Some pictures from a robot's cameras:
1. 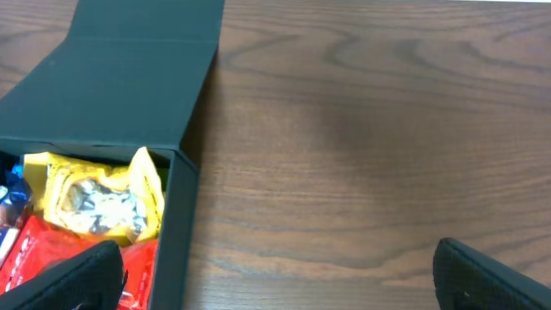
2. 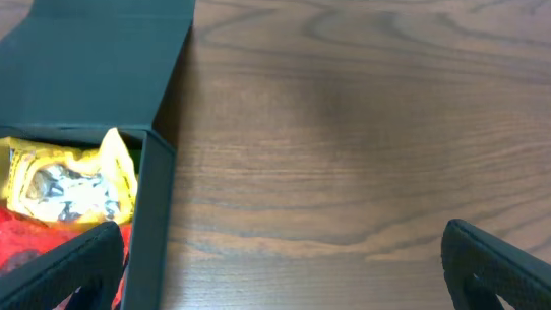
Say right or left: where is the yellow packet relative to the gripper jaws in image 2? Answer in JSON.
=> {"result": "left"}
